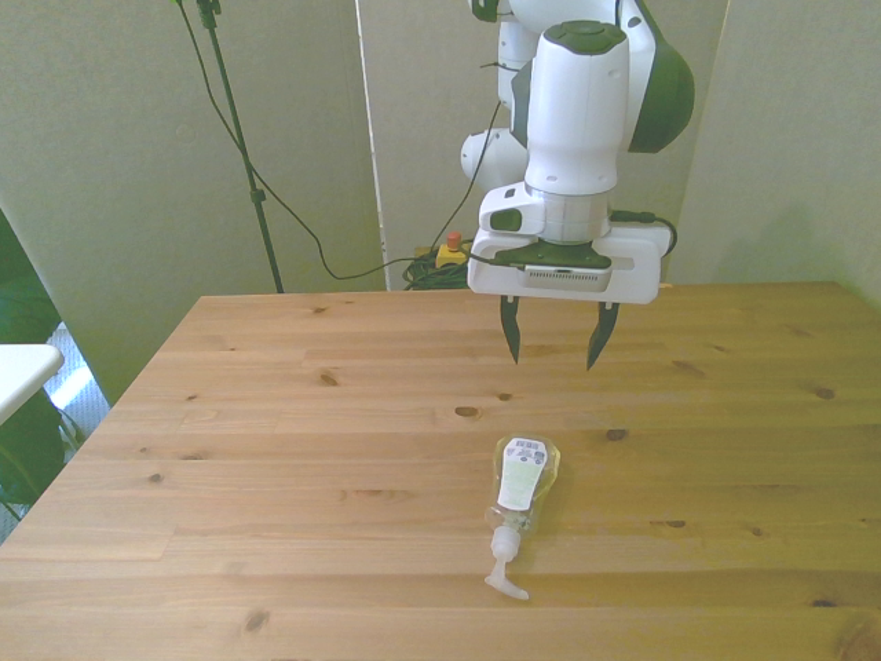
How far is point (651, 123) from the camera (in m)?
0.530
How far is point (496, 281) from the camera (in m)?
0.584
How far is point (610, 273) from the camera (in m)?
0.554
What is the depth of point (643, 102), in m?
0.523
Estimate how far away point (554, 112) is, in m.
0.460
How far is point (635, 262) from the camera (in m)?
0.545
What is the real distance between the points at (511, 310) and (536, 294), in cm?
3.8
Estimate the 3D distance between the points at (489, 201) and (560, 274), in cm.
10.6
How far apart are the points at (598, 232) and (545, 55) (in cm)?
16.2
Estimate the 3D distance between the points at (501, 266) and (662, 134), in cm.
20.3
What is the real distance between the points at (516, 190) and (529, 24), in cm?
27.2
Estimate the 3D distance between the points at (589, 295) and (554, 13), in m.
0.354
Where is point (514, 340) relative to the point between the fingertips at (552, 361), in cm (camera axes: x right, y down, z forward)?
-4.9, -2.5, -1.9
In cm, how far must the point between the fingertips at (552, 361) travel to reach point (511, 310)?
9.1
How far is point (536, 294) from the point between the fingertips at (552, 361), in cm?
10.6
